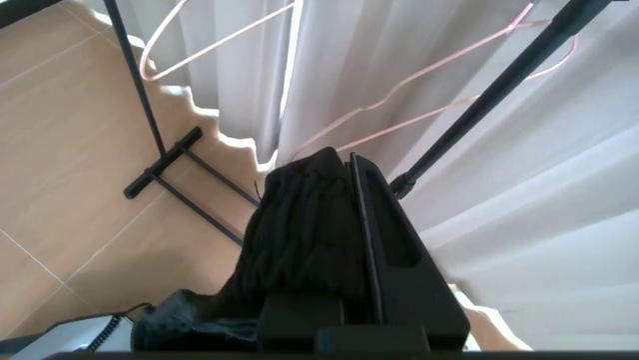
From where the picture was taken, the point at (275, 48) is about 85 cm away.
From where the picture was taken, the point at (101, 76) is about 144 cm away.
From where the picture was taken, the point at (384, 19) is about 63 cm away.
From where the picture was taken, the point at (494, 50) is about 55 cm away.
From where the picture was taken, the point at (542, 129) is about 62 cm away.
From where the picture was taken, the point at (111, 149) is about 130 cm away.
